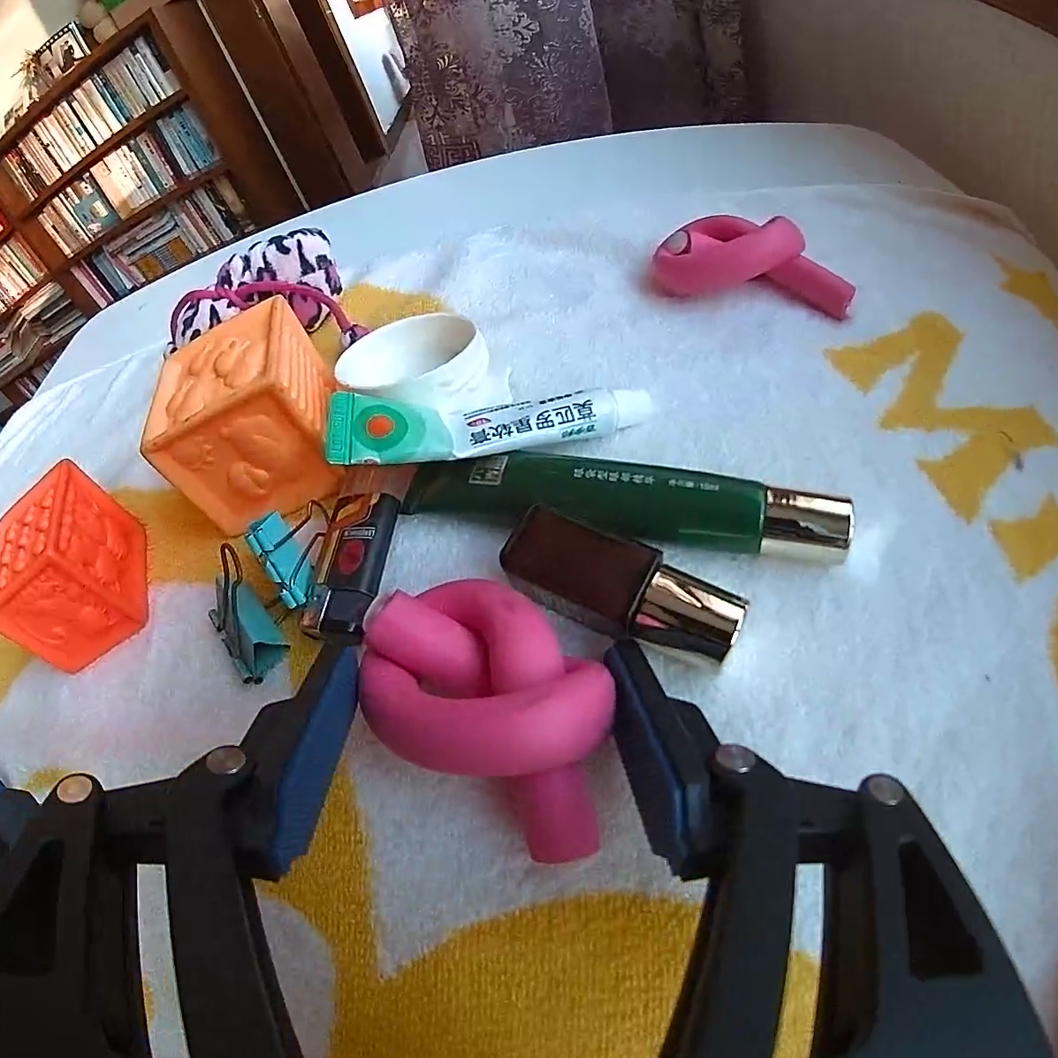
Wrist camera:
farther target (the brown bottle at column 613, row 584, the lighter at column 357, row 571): the lighter
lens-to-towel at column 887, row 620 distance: 4 inches
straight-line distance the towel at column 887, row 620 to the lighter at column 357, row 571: 6 inches
